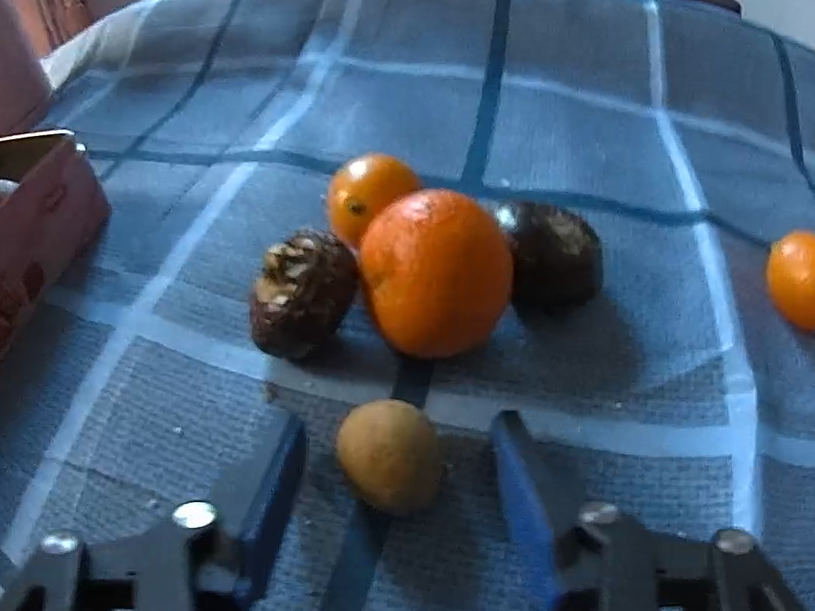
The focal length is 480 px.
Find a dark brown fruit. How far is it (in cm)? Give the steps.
Position in the image: (303, 291)
Opposite edges: (279, 356), (325, 232)
Apparent size = √((325 − 279)² + (356 − 232)²) = 132 px
Actual size ≈ 3.9 cm
Depth = focal length × actual size / apparent size = 480 × 3.9 / 132 = 14.2 cm
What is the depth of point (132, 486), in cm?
11.9
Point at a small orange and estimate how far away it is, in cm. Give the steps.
Position in the image: (433, 259)
Opposite edges: (410, 194), (462, 351)
Apparent size = √((462 − 410)² + (351 − 194)²) = 165 px
Actual size ≈ 4.5 cm
Depth = focal length × actual size / apparent size = 480 × 4.5 / 165 = 13.1 cm
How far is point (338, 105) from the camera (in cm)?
24.4
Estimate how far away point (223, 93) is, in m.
0.28
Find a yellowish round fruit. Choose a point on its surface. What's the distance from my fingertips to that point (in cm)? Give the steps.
Where the fingertips would meet: pixel (399, 433), depth ≈ 12.9 cm
Yellowish round fruit: pixel (390, 459), depth ≈ 10.4 cm
Forward = object depth − fingertip depth = 10.4 − 12.9 = -2.5 cm
Right of the fingertips ≈ -0.2 cm
Down from the fingertips ≈ -0.1 cm
Total distance = √(forward² + right² + down²) = √((-2.5)² + (-0.2)² + (-0.1)²) = 2.5 cm
